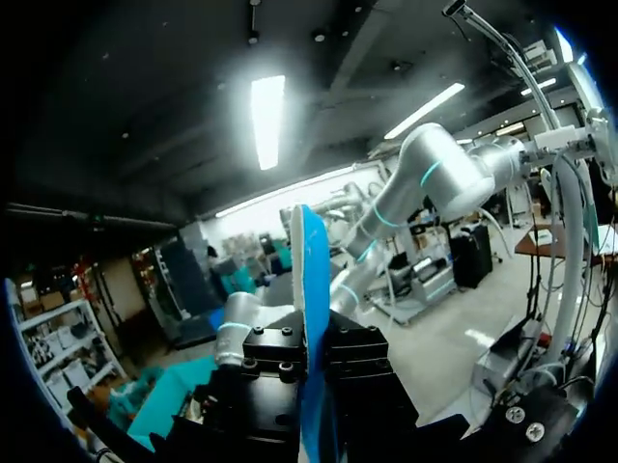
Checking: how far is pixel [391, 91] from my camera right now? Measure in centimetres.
263.6 centimetres
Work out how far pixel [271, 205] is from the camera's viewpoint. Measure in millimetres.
5516 millimetres
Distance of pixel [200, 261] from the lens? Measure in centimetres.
161.9 centimetres
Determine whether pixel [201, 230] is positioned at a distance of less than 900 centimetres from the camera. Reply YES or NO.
YES
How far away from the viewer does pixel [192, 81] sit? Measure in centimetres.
145.3 centimetres
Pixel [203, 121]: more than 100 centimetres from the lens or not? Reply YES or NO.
YES
